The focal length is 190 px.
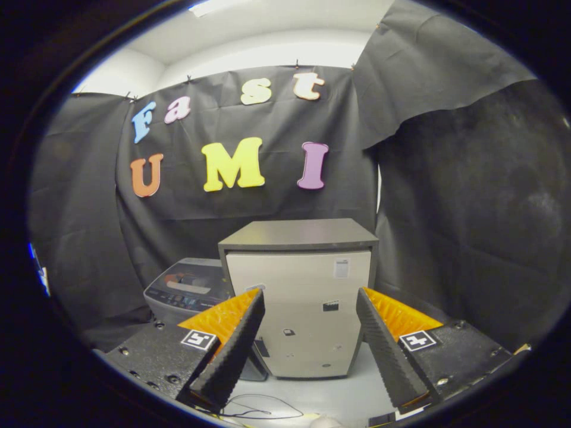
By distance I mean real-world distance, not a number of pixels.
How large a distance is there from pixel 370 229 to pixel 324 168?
1.508 ft

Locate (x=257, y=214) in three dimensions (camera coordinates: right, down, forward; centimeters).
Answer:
(-15.8, 0.5, 106.2)

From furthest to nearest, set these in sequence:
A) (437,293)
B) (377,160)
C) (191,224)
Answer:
(191,224) > (377,160) > (437,293)

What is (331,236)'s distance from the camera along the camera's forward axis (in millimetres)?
430

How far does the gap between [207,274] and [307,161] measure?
0.818m

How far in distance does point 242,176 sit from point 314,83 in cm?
80.9

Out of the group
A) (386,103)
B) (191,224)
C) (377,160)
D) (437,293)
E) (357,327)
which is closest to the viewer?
(357,327)

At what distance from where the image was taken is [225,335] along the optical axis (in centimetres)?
8.0

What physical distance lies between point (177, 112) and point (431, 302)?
1.841 metres

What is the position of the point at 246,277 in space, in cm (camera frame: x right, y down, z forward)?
(-9.3, 16.6, 41.1)

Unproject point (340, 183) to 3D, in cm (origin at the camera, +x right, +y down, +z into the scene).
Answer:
(29.6, -19.0, 100.4)

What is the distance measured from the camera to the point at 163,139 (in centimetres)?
99.6

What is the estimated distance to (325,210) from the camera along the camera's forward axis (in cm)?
104.4

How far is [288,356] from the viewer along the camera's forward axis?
44.5cm

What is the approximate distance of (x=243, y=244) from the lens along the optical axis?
0.406m

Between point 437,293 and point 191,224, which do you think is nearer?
point 437,293

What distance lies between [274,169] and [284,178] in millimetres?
80

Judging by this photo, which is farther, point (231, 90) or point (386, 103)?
point (231, 90)

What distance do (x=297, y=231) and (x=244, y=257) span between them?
178 mm

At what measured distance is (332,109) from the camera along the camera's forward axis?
3.081ft

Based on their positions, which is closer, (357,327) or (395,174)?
(357,327)

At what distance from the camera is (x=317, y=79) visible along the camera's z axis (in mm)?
903

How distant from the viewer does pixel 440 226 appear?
0.475 meters
